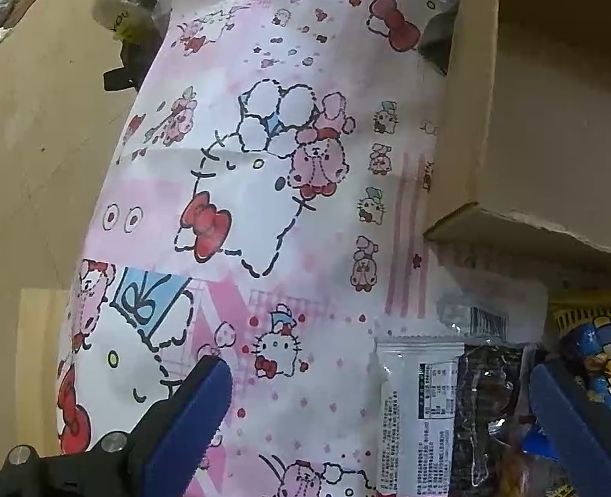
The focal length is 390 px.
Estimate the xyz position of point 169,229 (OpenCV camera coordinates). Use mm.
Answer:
(-84, -12, 226)

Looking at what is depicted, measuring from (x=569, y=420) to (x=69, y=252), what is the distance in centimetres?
91.0

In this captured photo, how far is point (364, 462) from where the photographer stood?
17.3 cm

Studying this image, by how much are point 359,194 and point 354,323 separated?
0.243ft

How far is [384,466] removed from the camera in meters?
0.160

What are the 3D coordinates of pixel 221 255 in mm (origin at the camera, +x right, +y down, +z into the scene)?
(-46, 4, 207)

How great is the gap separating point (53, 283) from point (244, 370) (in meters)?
0.771

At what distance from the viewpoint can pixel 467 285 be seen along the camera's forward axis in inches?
7.89

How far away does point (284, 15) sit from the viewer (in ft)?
0.911

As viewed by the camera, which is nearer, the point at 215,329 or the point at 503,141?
the point at 215,329

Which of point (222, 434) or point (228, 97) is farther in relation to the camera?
point (228, 97)

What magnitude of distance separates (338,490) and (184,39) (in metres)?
0.358

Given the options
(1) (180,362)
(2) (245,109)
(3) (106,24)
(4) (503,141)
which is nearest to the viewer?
(1) (180,362)

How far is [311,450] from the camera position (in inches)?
6.99

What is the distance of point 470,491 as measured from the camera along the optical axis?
0.501 ft

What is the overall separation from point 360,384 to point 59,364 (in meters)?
0.200

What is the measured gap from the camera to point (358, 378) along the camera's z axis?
188mm

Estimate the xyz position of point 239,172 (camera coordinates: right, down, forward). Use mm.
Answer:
(-41, -45, 229)

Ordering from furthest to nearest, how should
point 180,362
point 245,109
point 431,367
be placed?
point 245,109 → point 180,362 → point 431,367

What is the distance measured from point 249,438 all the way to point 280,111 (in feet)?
0.645

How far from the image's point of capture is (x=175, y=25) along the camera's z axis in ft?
1.037

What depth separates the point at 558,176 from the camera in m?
0.205

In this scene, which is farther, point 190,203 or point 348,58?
point 348,58
